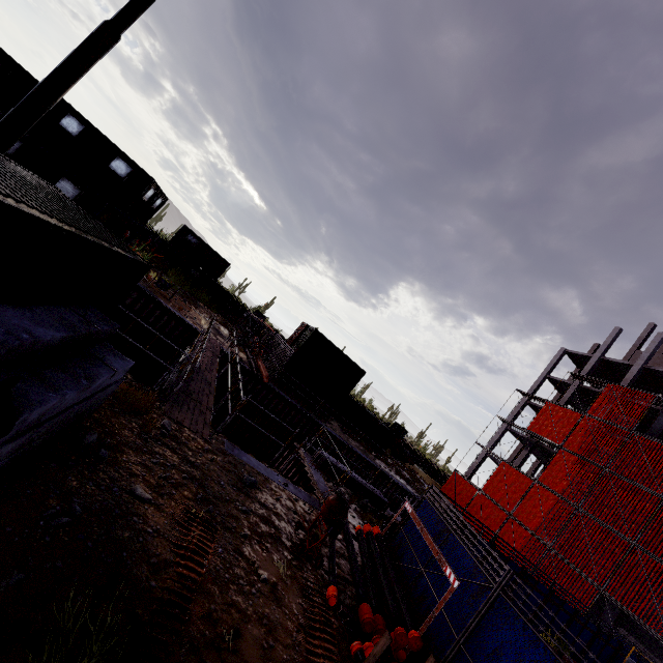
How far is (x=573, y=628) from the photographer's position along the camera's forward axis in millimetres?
13406

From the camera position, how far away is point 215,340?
21656 millimetres

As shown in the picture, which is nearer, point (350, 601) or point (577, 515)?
point (350, 601)

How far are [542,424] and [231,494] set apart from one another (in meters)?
36.8

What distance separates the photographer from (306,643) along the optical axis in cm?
500

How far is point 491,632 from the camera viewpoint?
5605mm

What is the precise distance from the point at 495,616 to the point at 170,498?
592 centimetres

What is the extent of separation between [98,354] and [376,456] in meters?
27.2

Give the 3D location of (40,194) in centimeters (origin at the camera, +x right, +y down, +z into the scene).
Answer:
(-436, -206, 497)

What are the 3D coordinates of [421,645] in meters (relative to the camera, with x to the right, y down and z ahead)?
(1.62, 5.68, 5.99)

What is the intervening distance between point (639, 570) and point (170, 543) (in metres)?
32.3

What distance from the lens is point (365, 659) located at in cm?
519

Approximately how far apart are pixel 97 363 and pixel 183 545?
3.02 m

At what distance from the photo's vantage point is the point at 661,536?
22.9 m

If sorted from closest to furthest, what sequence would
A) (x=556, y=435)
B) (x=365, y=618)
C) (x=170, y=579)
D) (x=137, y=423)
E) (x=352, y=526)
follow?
(x=170, y=579), (x=365, y=618), (x=137, y=423), (x=352, y=526), (x=556, y=435)

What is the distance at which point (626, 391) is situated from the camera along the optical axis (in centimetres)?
3053

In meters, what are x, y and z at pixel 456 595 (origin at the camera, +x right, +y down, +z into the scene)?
(2.48, 5.23, 6.58)

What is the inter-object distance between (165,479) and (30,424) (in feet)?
9.22

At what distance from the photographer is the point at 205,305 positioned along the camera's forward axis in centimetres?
3506

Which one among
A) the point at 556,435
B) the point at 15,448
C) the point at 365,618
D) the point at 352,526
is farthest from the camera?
the point at 556,435

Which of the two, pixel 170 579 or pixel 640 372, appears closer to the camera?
pixel 170 579

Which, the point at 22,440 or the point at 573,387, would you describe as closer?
the point at 22,440

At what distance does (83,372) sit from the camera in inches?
183
